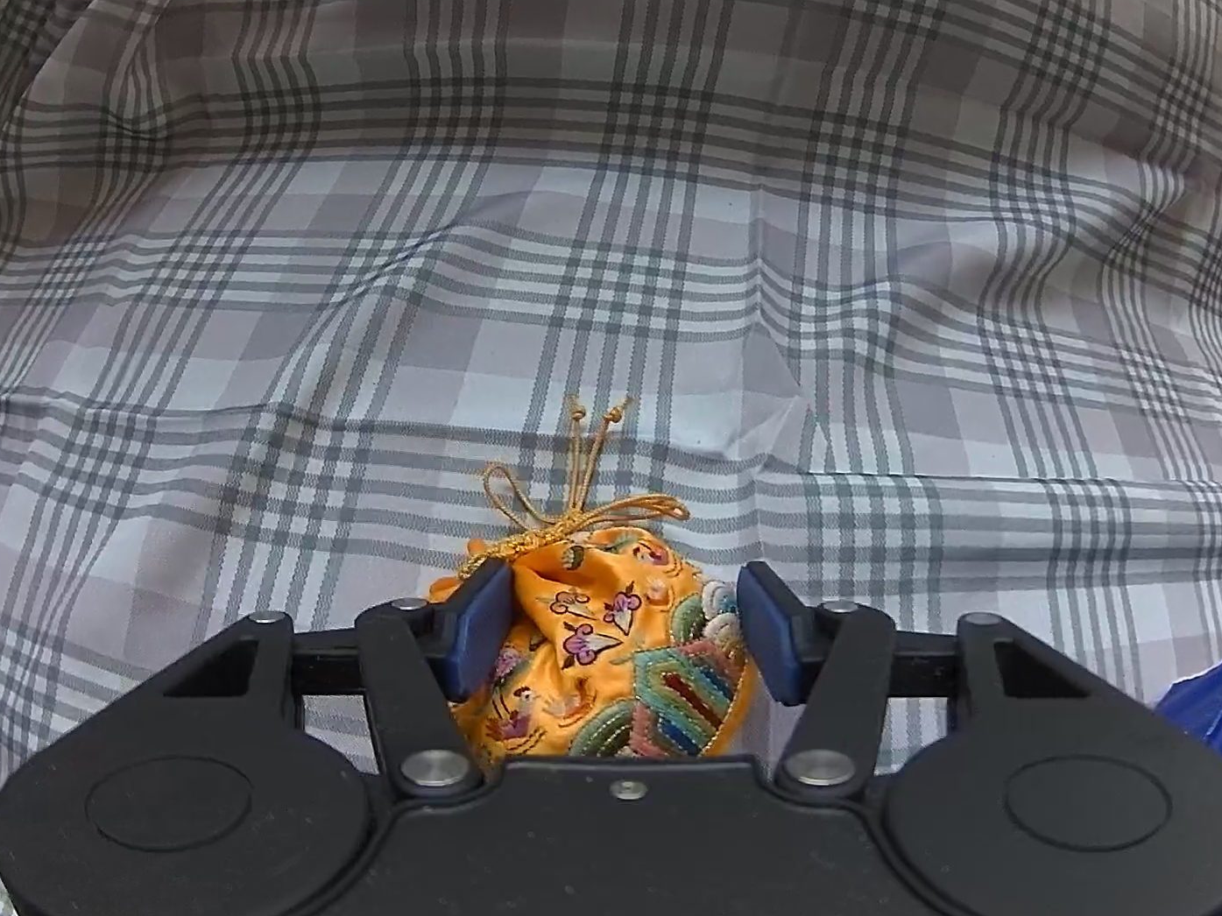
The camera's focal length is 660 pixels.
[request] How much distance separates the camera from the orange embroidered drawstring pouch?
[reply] Roughly 5.2 in.
